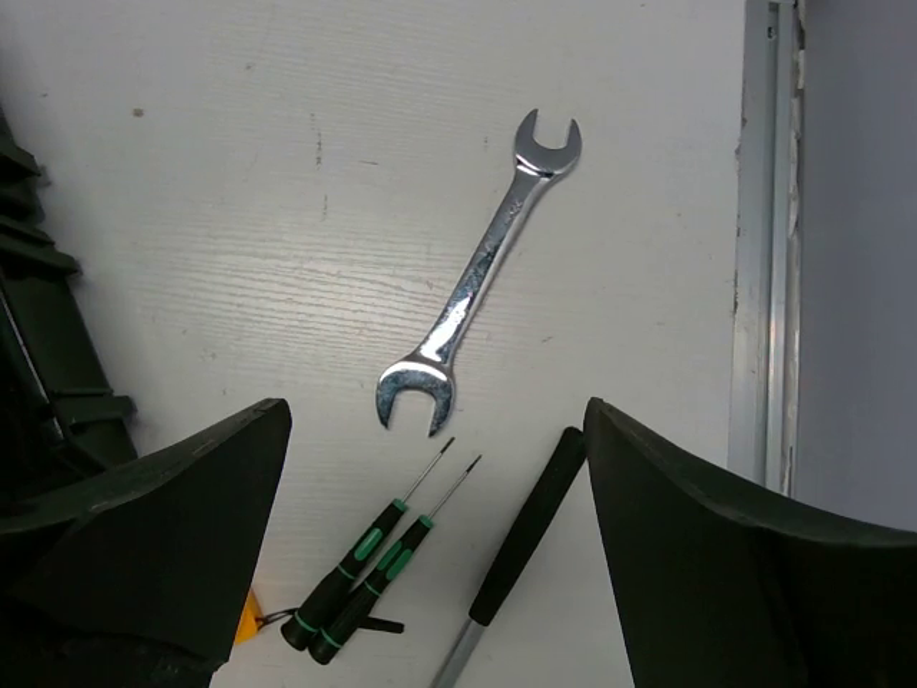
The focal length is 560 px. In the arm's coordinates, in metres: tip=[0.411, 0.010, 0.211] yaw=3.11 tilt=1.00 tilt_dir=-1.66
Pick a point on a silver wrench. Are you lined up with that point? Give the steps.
Silver wrench: at (424, 371)
Going straight down, the gripper lands at: (423, 414)
Offset right in the picture ≈ 0.001 m
Offset up in the picture ≈ 0.026 m
Picture right, in the arm's axes = (cos(yaw), sin(yaw)) = (cos(3.11), sin(3.11)) = (-1.000, 0.032)
Picture up, in the arm's axes = (-sin(yaw), cos(yaw)) = (-0.032, -1.000)
Move = offset right · picture right + offset up · picture up = 0.001 · (-1.000, 0.032) + 0.026 · (-0.032, -1.000) = (-0.002, -0.026) m
Target = tip + move = (0.411, 0.010) + (-0.002, -0.026) = (0.409, -0.016) m
Distance to move = √((-0.002)² + (-0.026)²) = 0.026 m
Lined up (within 0.02 m)? 0.026 ≥ 0.02, so no
